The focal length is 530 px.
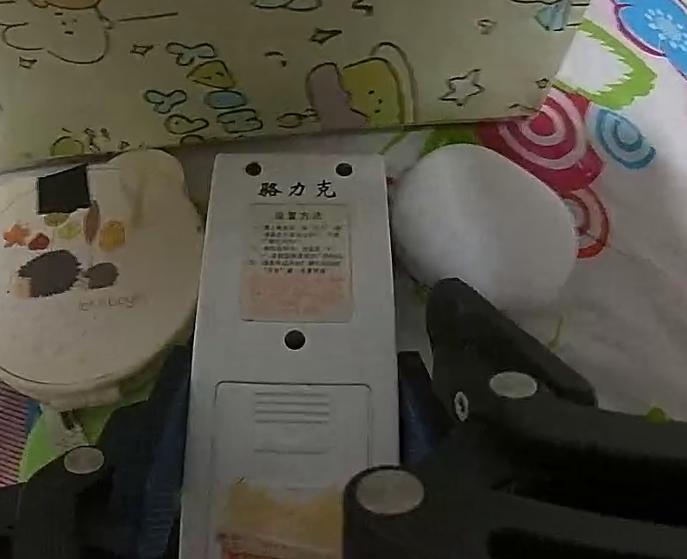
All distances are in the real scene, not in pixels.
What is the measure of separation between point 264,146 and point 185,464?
0.101 meters

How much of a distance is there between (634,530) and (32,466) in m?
0.130

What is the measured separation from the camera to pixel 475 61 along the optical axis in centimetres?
13.7

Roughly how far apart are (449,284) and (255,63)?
72 millimetres

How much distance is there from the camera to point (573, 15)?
12.6 centimetres

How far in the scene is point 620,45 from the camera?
204mm

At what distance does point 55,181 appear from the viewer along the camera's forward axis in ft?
0.463

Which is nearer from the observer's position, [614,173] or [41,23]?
[41,23]

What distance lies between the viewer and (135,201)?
0.140 metres

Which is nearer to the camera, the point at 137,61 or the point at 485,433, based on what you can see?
the point at 485,433

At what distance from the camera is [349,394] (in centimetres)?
10.6

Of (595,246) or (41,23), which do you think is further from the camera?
(595,246)

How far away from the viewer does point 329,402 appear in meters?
0.105

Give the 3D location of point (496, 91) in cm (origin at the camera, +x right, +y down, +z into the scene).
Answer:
(4.8, -5.6, 15.1)

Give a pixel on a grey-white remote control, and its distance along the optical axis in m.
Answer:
(292, 311), 0.113 m

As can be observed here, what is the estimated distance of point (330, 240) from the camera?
0.120 meters

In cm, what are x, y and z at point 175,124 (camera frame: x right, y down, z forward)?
(-4.8, -4.4, 14.2)

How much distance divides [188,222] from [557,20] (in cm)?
11.7
